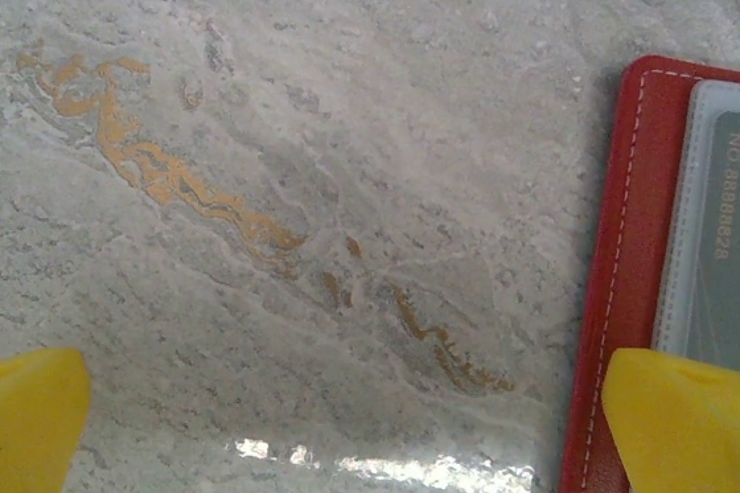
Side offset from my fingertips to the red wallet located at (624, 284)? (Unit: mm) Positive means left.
-57

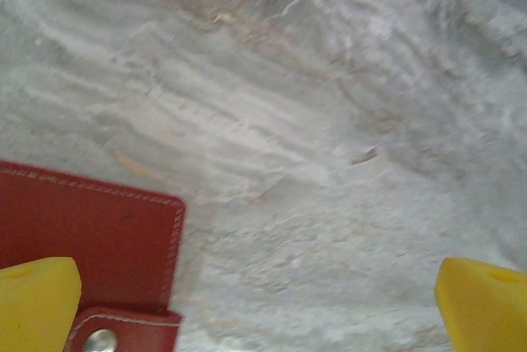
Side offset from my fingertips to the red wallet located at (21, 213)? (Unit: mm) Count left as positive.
74

